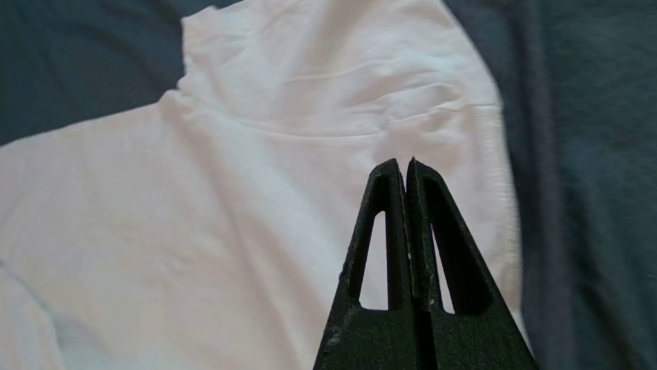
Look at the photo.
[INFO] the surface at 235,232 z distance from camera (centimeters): 31.5
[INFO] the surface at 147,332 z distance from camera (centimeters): 36.0
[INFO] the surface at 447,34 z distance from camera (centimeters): 25.8
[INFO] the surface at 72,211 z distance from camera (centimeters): 44.0
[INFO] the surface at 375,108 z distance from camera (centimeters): 27.2
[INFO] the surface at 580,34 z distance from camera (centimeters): 22.6
